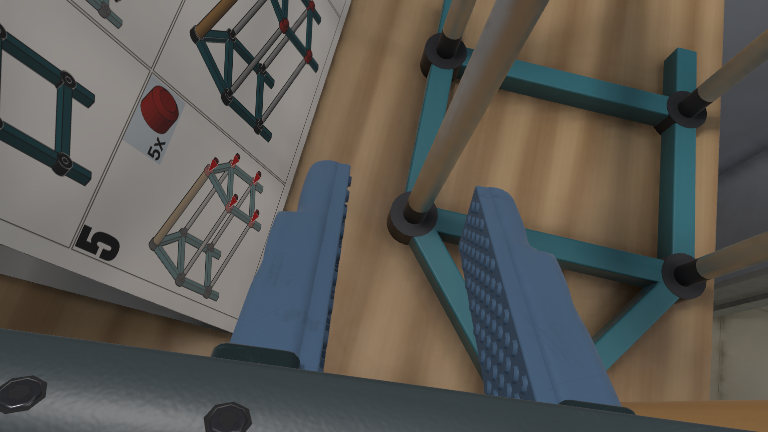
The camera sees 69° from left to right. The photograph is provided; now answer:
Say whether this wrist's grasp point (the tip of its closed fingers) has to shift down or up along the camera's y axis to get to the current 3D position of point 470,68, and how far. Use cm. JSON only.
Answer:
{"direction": "up", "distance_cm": 5.6}

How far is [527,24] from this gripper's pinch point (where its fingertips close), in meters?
0.082

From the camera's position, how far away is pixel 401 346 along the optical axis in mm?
385

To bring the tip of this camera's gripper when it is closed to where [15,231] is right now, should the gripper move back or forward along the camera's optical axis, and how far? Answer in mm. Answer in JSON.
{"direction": "forward", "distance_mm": 84}

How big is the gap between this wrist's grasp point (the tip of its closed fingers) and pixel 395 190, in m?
0.270

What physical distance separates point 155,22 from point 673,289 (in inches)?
14.77

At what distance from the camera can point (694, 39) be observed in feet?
1.646

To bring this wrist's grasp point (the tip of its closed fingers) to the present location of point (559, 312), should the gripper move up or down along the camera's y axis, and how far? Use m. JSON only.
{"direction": "down", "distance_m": 0.021}

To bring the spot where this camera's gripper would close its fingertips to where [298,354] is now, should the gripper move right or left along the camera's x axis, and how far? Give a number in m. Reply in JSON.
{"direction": "left", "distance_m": 0.019}

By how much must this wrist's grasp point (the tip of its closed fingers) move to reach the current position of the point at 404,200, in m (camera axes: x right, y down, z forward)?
(0.008, -0.008, 0.244)

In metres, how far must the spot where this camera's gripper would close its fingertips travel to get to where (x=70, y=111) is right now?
0.186

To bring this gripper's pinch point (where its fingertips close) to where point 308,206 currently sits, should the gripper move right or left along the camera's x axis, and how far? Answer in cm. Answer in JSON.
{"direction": "left", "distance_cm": 2.3}

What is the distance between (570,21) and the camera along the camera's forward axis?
1.615ft

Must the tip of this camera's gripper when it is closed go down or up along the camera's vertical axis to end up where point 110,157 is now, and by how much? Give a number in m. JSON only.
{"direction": "up", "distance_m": 0.026}

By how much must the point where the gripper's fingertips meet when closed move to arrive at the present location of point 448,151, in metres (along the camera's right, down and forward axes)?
(0.026, -0.030, 0.128)

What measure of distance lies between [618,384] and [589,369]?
0.341m

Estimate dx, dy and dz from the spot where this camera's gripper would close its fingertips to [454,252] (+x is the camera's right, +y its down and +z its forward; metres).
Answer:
(0.046, 0.030, 0.259)

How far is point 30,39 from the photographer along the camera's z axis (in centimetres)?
23.7

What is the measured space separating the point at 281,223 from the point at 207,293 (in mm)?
245

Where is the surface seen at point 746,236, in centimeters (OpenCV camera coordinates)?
(71.7, 4.1, 110.5)
